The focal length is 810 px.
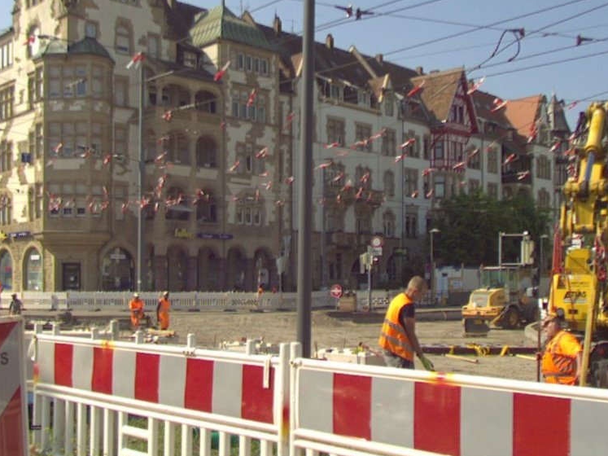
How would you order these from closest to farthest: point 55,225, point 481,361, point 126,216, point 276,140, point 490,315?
point 481,361, point 490,315, point 55,225, point 126,216, point 276,140

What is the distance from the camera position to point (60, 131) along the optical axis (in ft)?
160

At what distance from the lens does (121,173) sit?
51.5 m

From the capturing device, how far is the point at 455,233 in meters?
68.6

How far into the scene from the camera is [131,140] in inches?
2053

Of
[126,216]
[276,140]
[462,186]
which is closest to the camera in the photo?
[126,216]

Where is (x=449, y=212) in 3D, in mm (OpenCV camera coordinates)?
(11886, -1211, 69454)

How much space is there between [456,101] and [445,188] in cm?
806

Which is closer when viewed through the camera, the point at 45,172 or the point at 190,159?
the point at 45,172

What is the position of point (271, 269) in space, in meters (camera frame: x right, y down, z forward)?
(-2.46, 2.92, 58.30)

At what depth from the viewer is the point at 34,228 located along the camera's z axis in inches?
1926

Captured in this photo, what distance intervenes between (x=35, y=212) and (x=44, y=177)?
7.57 ft

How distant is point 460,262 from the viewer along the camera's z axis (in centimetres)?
6879

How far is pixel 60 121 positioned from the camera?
48725mm

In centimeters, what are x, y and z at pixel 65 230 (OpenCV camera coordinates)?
(-1460, 17, 4828)

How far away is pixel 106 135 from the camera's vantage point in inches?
1987

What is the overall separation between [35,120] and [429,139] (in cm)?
3942

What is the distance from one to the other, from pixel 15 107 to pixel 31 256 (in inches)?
393

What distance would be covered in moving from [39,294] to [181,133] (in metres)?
13.9

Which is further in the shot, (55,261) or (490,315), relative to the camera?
(55,261)

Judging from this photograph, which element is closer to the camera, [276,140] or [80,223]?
[80,223]

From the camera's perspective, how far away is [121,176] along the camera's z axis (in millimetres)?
51468

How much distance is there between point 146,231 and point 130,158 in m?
4.75
